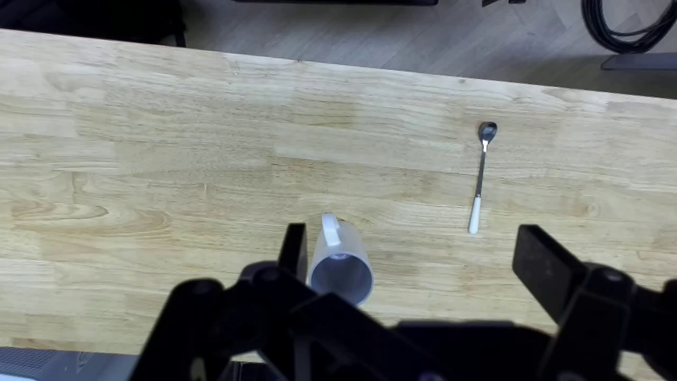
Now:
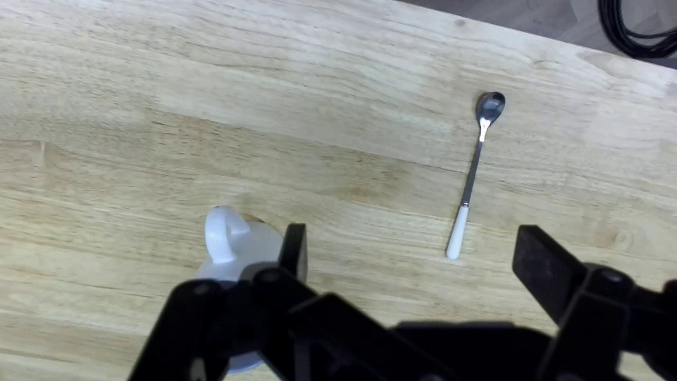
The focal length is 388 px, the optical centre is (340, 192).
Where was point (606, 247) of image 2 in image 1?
[581, 216]
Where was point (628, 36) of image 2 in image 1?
[612, 35]
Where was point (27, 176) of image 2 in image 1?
[196, 205]
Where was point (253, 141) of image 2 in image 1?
[335, 169]
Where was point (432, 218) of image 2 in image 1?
[457, 207]
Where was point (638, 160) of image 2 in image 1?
[594, 154]
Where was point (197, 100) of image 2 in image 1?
[298, 147]
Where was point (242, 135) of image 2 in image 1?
[328, 166]
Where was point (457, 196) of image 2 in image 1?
[472, 191]
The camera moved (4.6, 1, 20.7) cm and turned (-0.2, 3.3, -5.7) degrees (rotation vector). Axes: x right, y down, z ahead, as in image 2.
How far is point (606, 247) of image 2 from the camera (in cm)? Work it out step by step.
In image 1: (581, 216)
Lens distortion: small
Corrected for the turn = (581, 216) rotated by (0.2, -3.3, 5.7) degrees = (548, 236)
Disparity in x = 548 - 606 = -58 px
Pixels from centre = 548 - 340 = 208 px
Depth = (focal length × move right - pixels from centre × move ahead) / disparity = (388 × 4.6 - 208 × 20.7) / (-58) = (1784.8 - 4305.6) / (-58) = -2520.8 / (-58) = 43.5 cm
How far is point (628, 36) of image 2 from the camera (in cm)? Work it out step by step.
In image 1: (612, 35)
Lens distortion: small
Corrected for the turn = (612, 35) rotated by (0.2, -3.3, 5.7) degrees = (594, 65)
Disparity in x = 594 - 628 = -34 px
Pixels from centre = 594 - 340 = 254 px
Depth = (focal length × move right - pixels from centre × move ahead) / disparity = (388 × 4.6 - 254 × 20.7) / (-34) = (1784.8 - 5257.8) / (-34) = -3473 / (-34) = 102.1 cm
